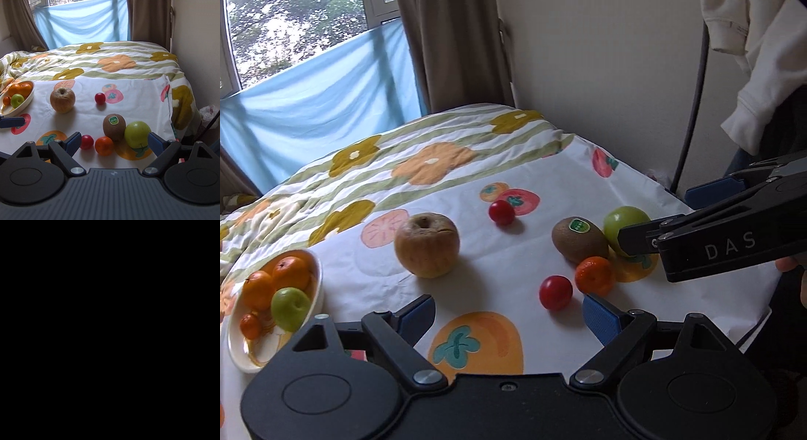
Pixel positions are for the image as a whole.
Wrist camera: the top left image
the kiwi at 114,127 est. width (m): 0.05
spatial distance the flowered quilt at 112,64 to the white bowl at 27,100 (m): 0.67
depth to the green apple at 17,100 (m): 0.33
